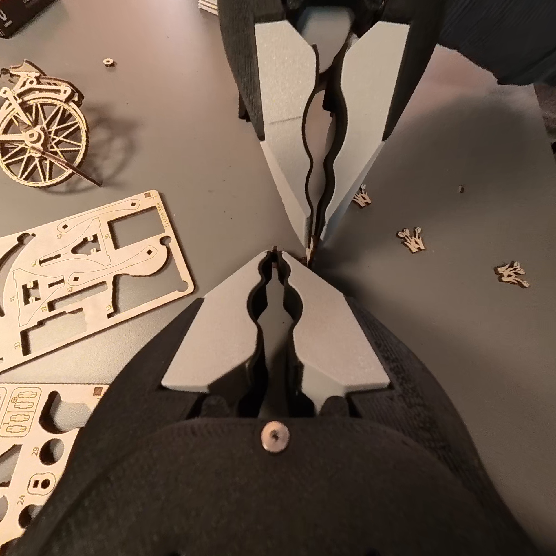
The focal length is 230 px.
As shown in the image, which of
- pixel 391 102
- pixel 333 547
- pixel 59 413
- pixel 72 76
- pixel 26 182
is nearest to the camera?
pixel 333 547

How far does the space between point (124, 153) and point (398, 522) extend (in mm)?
259

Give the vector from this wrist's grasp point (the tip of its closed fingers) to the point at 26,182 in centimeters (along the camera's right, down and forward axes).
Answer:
(-18.0, -5.3, 1.5)

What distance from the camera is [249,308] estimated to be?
0.298 ft

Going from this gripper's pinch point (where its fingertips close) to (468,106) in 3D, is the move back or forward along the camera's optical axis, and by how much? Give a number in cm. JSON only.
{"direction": "forward", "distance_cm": 8.5}

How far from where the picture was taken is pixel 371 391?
0.209ft

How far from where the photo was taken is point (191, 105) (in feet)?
0.716

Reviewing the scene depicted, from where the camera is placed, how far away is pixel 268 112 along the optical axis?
0.352 ft

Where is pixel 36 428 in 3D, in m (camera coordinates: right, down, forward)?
(-0.126, 0.079, 0.122)

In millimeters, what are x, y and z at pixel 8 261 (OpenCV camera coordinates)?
(-182, -11, 158)

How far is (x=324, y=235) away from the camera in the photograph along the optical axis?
14.1 cm

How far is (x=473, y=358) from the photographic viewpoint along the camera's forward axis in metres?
0.151

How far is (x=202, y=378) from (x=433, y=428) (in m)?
0.059

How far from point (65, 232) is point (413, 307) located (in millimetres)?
249

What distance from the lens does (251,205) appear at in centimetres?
18.4

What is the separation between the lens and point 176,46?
0.247 meters

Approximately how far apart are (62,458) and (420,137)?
1.131ft

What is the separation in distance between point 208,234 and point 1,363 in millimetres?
140

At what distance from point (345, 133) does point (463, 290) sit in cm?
13.8

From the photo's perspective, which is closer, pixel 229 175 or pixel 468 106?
pixel 229 175

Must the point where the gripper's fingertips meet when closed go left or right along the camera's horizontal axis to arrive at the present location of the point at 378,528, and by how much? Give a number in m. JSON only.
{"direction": "right", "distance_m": 0.016}

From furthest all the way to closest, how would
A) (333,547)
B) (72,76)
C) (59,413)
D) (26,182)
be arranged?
(72,76) → (26,182) → (59,413) → (333,547)

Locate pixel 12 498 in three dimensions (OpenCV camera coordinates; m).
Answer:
(-0.128, 0.106, 0.112)

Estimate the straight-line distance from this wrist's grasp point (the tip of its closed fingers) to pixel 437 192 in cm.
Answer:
15.3

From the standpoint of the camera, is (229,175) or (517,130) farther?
(517,130)

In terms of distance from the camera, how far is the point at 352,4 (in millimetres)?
98

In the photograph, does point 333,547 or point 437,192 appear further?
point 437,192
